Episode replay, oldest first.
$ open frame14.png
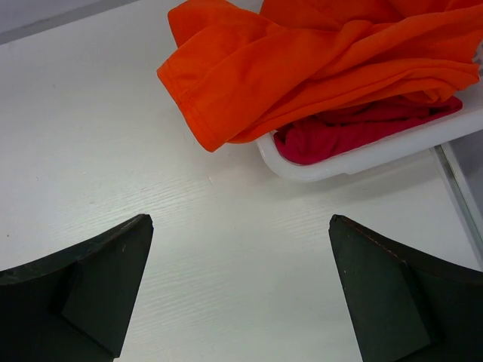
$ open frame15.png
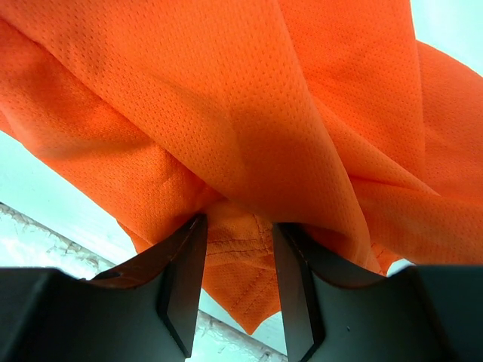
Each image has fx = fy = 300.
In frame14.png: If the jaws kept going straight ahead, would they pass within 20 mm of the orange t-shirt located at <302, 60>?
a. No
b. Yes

a

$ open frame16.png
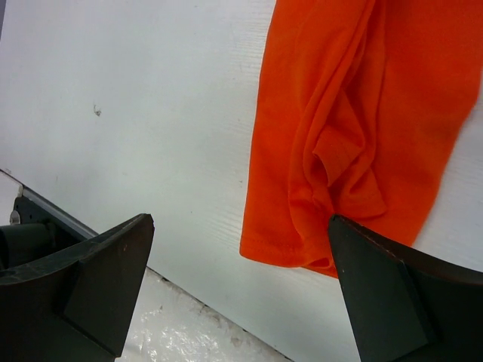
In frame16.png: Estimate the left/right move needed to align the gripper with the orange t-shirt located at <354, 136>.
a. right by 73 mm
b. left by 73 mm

a

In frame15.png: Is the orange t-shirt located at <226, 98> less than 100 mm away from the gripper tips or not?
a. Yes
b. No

a

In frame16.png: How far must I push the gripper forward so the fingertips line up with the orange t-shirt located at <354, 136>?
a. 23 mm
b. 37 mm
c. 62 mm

c

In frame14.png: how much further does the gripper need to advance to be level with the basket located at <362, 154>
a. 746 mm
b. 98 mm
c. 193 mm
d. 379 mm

b

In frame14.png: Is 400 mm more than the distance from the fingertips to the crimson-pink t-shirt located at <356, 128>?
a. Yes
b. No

a

